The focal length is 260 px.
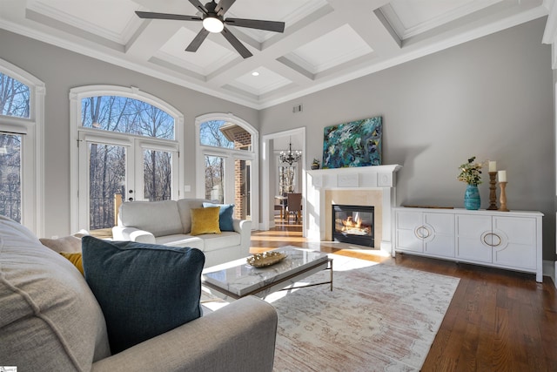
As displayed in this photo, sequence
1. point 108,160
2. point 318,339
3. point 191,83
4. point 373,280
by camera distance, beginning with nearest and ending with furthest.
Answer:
point 318,339
point 373,280
point 108,160
point 191,83

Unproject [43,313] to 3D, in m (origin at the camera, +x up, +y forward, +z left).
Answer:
(-0.27, 0.56, 0.50)

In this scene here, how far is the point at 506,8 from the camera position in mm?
3297

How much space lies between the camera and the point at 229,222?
12.8 feet

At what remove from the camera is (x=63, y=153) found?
3844 mm

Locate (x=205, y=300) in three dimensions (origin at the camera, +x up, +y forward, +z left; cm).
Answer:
(-111, 257, 71)

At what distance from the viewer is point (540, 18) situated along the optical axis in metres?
3.28

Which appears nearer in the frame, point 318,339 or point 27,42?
point 318,339

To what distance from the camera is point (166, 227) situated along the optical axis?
11.7 feet

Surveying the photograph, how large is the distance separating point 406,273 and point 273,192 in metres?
4.16

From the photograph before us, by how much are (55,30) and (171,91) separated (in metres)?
1.81

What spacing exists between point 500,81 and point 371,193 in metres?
2.35

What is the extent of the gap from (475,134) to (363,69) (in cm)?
211

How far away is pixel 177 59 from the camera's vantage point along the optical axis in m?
4.64

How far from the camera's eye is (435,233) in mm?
3652

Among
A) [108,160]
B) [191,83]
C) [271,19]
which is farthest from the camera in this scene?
[191,83]

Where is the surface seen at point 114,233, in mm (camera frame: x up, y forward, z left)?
(-586, 3289, 2044)

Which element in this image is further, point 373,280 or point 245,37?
point 245,37

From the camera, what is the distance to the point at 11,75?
345cm

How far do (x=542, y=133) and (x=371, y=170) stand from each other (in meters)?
2.12

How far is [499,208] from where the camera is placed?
3400 millimetres

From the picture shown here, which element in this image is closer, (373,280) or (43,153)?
(373,280)

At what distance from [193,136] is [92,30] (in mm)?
2215
